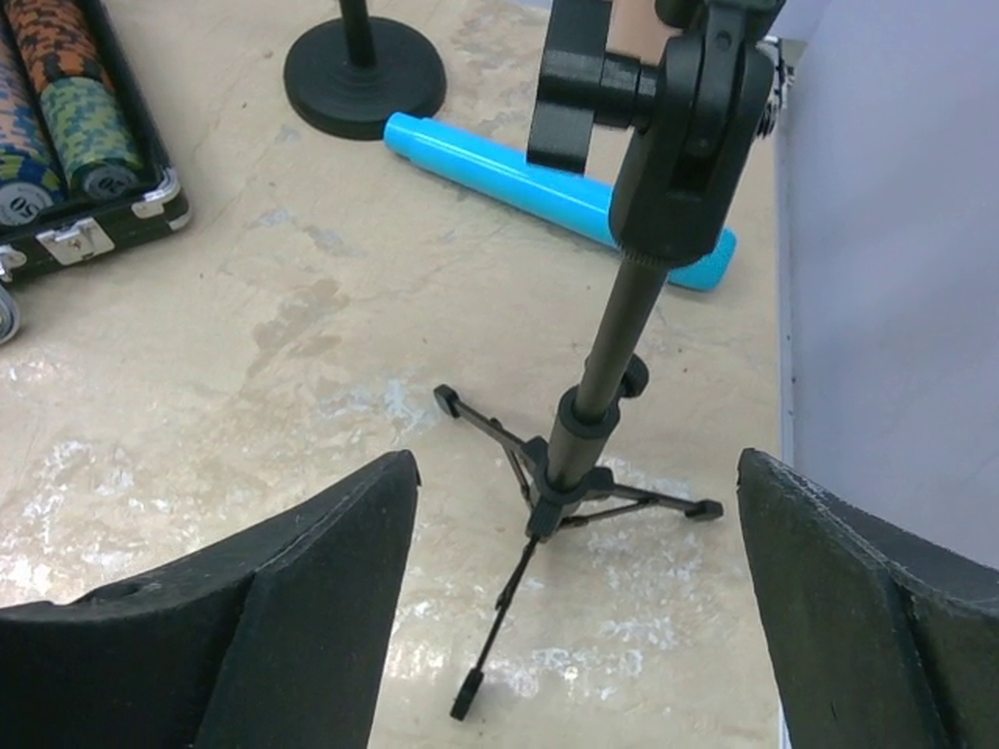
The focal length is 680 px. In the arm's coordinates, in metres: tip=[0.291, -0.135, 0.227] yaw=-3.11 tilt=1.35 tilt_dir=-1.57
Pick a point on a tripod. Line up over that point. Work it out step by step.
Tripod: at (690, 100)
Spot straight below the gripper: (520, 658)
Gap right in the picture ≈ 0.008 m
Gap up in the picture ≈ 0.033 m
Picture right, in the arm's axes = (cos(yaw), sin(yaw)) = (cos(-3.11), sin(-3.11)) = (-1.000, -0.032)
Picture up, in the arm's axes = (-sin(yaw), cos(yaw)) = (0.032, -1.000)
Move = gap right * picture right + gap up * picture up = 0.008 * (-1.000, -0.032) + 0.033 * (0.032, -1.000) = (-0.007, -0.033) m
Target = tip + move = (0.291, -0.135) + (-0.007, -0.033) = (0.284, -0.168) m
Distance to move = sqrt((-0.007)^2 + (-0.033)^2) = 0.034 m
Lined up to begin with (within 0.02 m)? 0.034 >= 0.02, so no
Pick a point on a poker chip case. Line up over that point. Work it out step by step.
Poker chip case: at (46, 191)
Spot straight below the gripper: (520, 658)
Gap right in the picture ≈ -0.276 m
Gap up in the picture ≈ 0.230 m
Picture right, in the arm's axes = (cos(yaw), sin(yaw)) = (cos(-3.11), sin(-3.11)) = (-1.000, -0.032)
Picture up, in the arm's axes = (-sin(yaw), cos(yaw)) = (0.032, -1.000)
Move = gap right * picture right + gap up * picture up = -0.276 * (-1.000, -0.032) + 0.230 * (0.032, -1.000) = (0.283, -0.221) m
Target = tip + move = (0.291, -0.135) + (0.283, -0.221) = (0.574, -0.356) m
Distance to move = sqrt(0.283^2 + (-0.221)^2) = 0.359 m
Lined up to begin with (within 0.02 m)? 0.359 >= 0.02, so no
